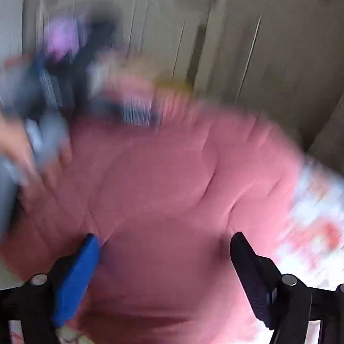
**Question:** which of the point at 187,232 and the point at 316,229 does the camera see from farther away
A) the point at 316,229
B) the point at 187,232
**Answer:** A)

**Question:** i need the depth for the point at 335,208
A) 21.0 cm
B) 30.2 cm
**Answer:** B)

**Question:** Tell me the distance between the point at 316,229 and the point at 186,81.
A) 53.6 cm
B) 28.5 cm
C) 189.7 cm
D) 100.9 cm
**Answer:** D)

**Question:** How much further from the lens than the point at 142,234 is the point at 186,81?
A) 96.9 cm
B) 54.4 cm
**Answer:** A)

**Question:** Quick one: depth of the point at 279,25?
A) 73.8 cm
B) 152.8 cm
C) 35.7 cm
**Answer:** A)

